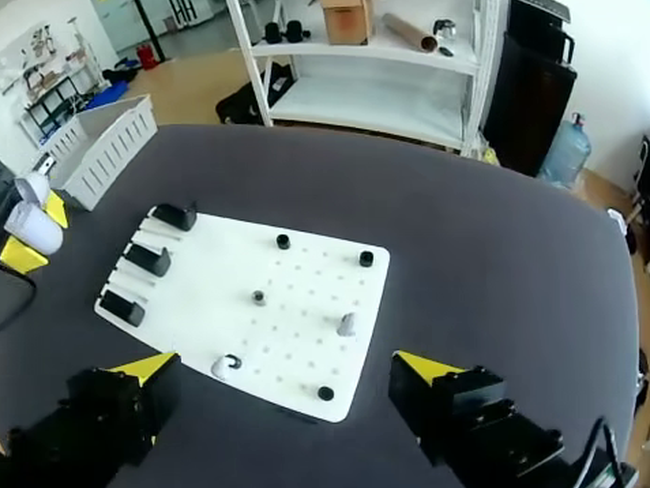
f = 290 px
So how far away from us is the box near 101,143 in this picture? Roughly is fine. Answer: 14 inches.
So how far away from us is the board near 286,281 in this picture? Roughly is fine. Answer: 10 inches.
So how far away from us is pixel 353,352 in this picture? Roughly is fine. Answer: 9 inches.
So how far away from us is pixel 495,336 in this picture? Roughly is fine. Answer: 9 inches.
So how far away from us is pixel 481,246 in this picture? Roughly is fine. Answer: 11 inches.
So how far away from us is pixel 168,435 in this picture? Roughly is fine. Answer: 7 inches.
